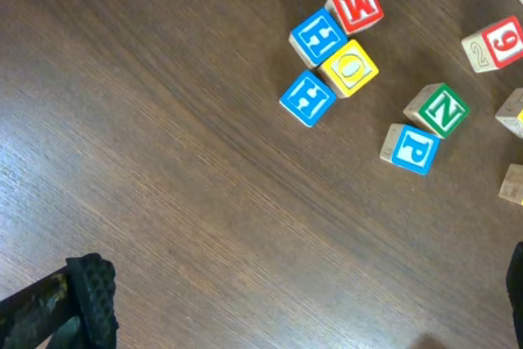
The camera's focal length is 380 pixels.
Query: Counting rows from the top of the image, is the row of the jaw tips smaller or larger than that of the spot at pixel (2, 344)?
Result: Smaller.
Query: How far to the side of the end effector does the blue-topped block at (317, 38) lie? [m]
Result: Right by 0.013 m.
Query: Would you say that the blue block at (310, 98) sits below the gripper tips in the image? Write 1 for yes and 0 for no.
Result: 0.
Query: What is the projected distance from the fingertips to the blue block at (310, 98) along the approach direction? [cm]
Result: About 18.6 cm.
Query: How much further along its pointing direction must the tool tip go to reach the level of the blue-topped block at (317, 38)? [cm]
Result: About 20.3 cm.
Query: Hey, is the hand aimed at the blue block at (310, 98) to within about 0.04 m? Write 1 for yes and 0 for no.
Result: 1
